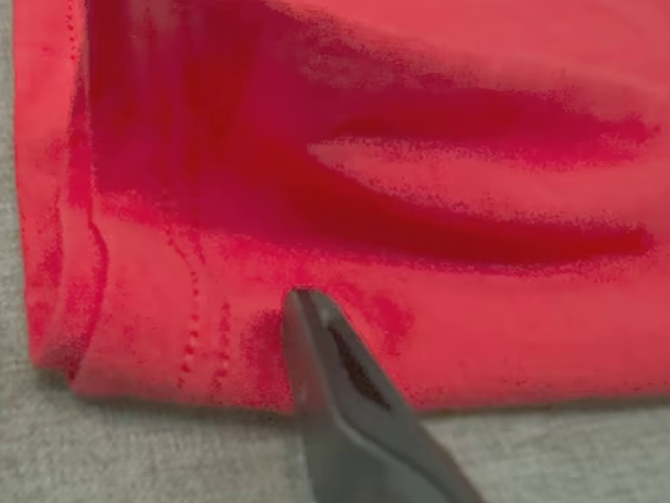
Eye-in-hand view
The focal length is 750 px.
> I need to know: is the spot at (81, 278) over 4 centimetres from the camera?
Yes.
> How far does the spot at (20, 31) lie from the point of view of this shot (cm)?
13.6
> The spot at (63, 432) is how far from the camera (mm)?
96
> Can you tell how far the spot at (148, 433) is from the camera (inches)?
3.9
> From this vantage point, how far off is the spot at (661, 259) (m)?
0.140
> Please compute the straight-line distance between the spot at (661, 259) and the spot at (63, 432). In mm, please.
100
